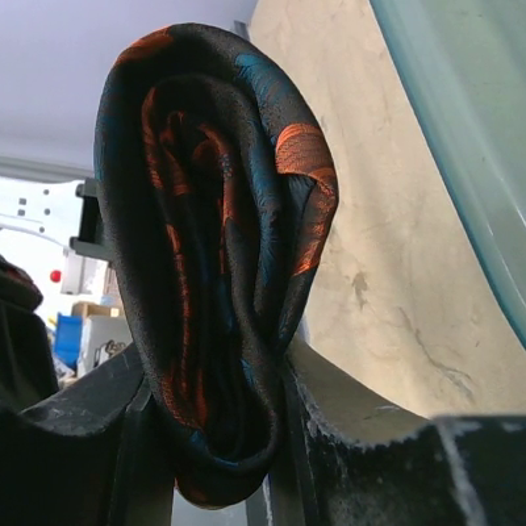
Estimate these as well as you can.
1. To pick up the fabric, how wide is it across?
1.5 inches.
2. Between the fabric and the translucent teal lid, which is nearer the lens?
The fabric.
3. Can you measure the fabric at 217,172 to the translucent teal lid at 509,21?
7.4 inches.
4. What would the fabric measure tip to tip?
3.3 inches.
